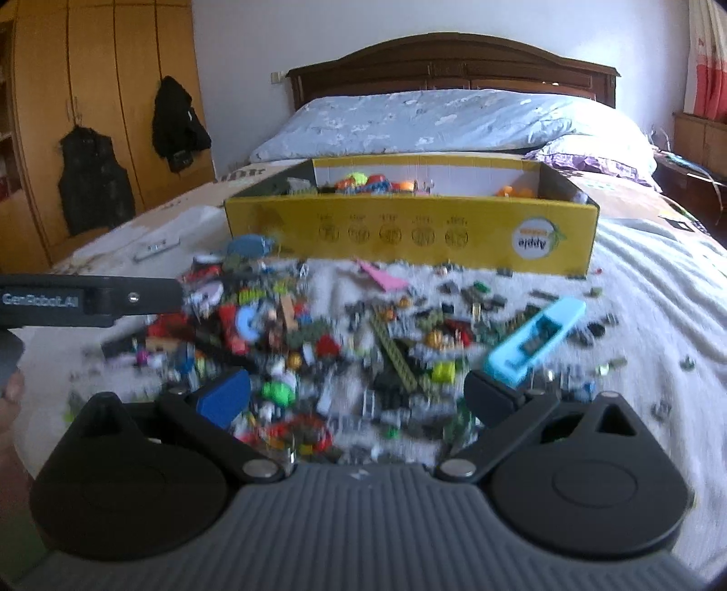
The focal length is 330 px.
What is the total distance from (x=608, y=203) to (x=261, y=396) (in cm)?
82.9

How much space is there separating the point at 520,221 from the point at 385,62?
1939 mm

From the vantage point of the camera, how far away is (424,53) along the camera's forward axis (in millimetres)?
1664

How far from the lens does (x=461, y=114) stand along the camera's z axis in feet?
4.405

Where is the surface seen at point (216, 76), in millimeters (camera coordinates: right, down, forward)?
(-1177, -1732, 2191)

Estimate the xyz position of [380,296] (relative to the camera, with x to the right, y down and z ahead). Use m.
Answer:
(0.022, 0.008, 0.357)

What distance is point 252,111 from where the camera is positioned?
2.268 metres

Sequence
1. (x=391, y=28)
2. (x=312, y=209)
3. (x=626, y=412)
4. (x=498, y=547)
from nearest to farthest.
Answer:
1. (x=498, y=547)
2. (x=626, y=412)
3. (x=312, y=209)
4. (x=391, y=28)

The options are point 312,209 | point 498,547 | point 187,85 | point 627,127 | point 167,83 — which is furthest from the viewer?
point 187,85

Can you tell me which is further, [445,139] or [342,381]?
[445,139]

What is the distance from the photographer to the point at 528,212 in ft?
1.132

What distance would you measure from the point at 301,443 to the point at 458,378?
12.7cm

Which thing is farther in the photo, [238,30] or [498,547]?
[238,30]

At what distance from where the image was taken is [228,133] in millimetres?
2437

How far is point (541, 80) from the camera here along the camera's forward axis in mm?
1503

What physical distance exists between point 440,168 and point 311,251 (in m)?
0.357

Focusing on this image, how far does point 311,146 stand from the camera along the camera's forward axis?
1.474 metres

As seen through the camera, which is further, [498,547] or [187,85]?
[187,85]

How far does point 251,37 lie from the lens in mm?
1936

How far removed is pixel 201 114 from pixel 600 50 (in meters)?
2.996

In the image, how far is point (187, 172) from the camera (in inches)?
93.36

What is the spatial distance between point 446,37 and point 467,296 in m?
1.976

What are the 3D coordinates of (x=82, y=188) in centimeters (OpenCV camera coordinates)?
(-169.0, -61.0, 148.1)
